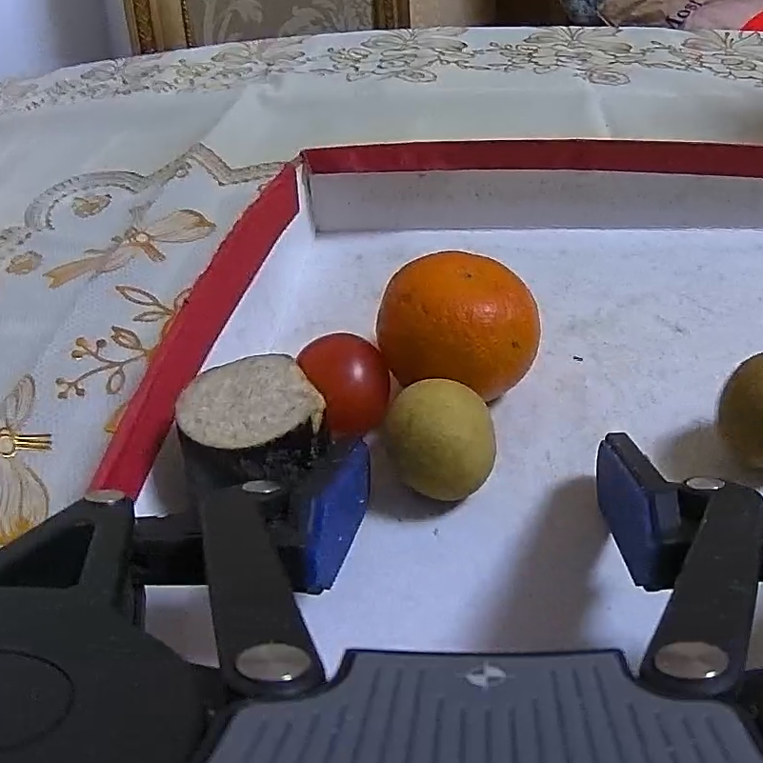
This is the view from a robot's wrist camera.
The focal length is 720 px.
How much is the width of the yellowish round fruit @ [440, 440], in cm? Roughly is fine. 3 cm
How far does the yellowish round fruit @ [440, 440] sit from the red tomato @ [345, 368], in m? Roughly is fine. 0.04 m
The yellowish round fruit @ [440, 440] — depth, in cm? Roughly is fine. 15 cm
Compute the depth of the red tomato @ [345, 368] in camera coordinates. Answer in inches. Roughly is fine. 7 in
